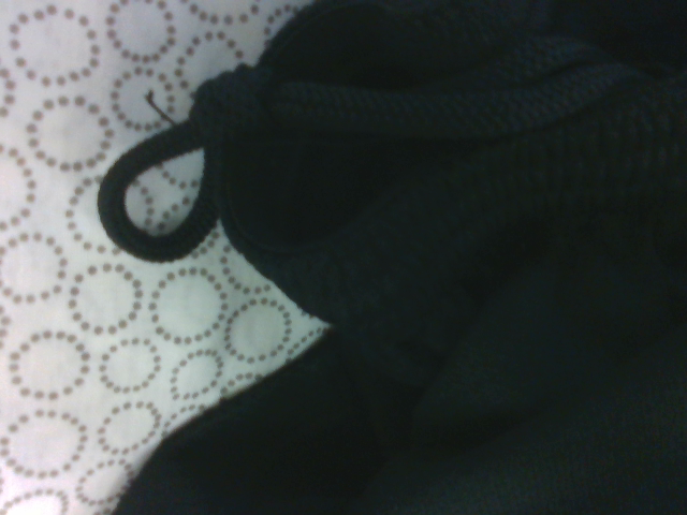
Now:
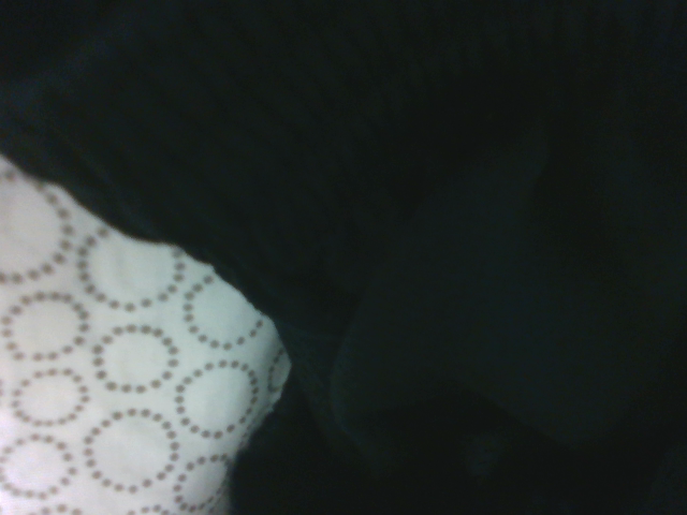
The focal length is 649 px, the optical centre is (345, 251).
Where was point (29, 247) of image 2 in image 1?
[199, 316]
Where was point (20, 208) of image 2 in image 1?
[198, 291]
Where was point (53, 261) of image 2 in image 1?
[211, 325]
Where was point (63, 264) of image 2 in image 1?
[217, 327]
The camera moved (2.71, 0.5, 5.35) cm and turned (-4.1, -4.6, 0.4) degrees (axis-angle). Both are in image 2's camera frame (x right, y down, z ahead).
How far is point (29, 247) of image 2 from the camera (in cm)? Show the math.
In image 1: (199, 316)
Lens distortion: small
Corrected for the turn = (199, 316) rotated by (4.1, 4.6, -0.4) degrees = (254, 270)
Parallax in x = 254 - 29 = 225 px
Pixels from centre = 254 - 345 = -91 px
Depth = (focal length * move right - pixels from centre * move ahead) / parallax = (649 * 2.71 - (-91) * 5.35) / 225 = (1758.79 - (-486.85)) / 225 = 2245.64 / 225 = 10.0 cm
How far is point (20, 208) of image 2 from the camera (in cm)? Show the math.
In image 1: (198, 291)
Lens distortion: small
Corrected for the turn = (198, 291) rotated by (4.1, 4.6, -0.4) degrees = (252, 245)
Parallax in x = 252 - 20 = 232 px
Pixels from centre = 252 - 345 = -93 px
Depth = (focal length * move right - pixels from centre * move ahead) / parallax = (649 * 2.71 - (-93) * 5.35) / 232 = (1758.79 - (-497.55)) / 232 = 2256.34 / 232 = 9.7 cm
